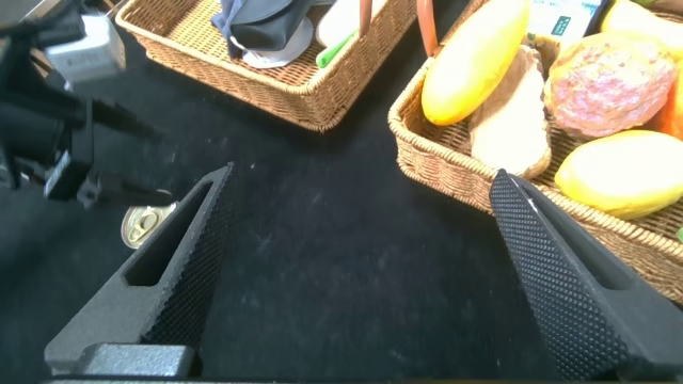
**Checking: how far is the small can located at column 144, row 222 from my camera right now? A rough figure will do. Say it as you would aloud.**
three hundred sixty millimetres

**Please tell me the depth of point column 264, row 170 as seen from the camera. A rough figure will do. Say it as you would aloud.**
three hundred ninety-one millimetres

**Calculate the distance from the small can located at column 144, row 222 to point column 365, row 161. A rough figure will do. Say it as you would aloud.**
two hundred thirty-nine millimetres

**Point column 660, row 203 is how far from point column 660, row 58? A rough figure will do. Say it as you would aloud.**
ninety-six millimetres

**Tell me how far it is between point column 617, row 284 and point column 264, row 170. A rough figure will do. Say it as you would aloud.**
three hundred fifty-one millimetres

